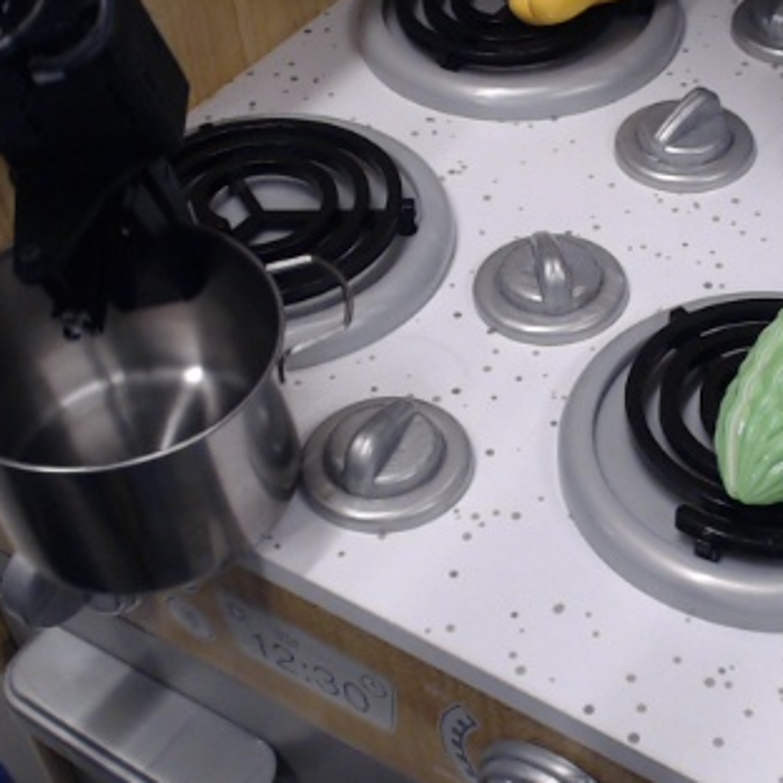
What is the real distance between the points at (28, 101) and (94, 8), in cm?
3.4
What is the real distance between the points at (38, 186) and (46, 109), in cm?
2.5
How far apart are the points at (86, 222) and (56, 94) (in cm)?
3.3
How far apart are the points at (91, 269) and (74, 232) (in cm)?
1.9
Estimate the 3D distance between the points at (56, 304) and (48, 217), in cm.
2.4
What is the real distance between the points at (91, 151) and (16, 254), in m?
0.034
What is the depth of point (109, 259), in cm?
42.1
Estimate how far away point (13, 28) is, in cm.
37.1
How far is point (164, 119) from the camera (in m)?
0.399
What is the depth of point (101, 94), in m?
0.388
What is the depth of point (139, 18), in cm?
39.4
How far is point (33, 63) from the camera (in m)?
0.378
